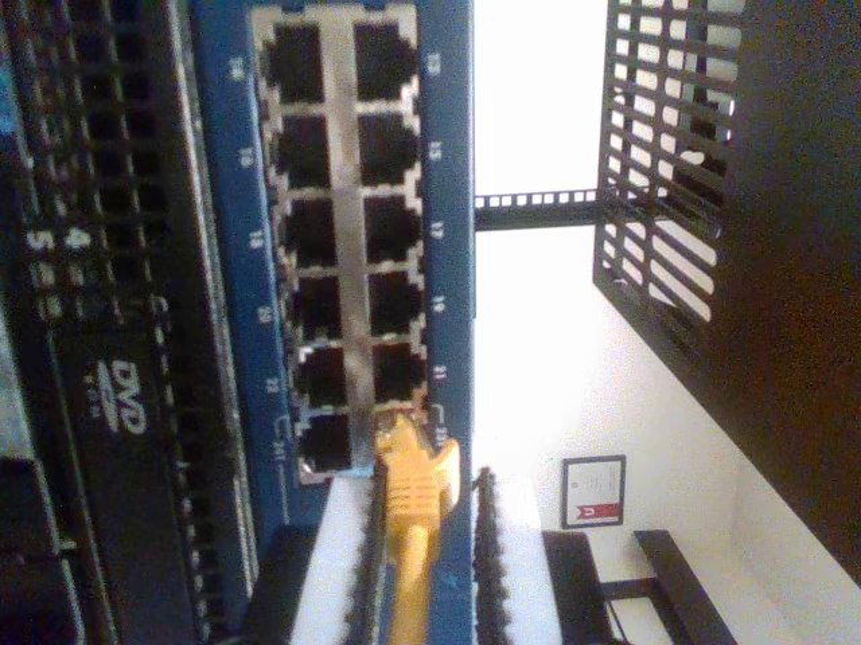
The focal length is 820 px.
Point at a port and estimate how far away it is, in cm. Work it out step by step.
Position in the image: (393, 225)
Edges: (391, 198), (394, 260)
Apparent size = √((394 − 391)² + (260 − 198)²) = 62 px
True size ≈ 1.1 cm
Distance = focal length × true size ÷ apparent size = 820 × 1.1 ÷ 62 = 14.5 cm
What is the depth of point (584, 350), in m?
3.665
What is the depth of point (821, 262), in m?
0.316
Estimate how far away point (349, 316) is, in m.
0.150
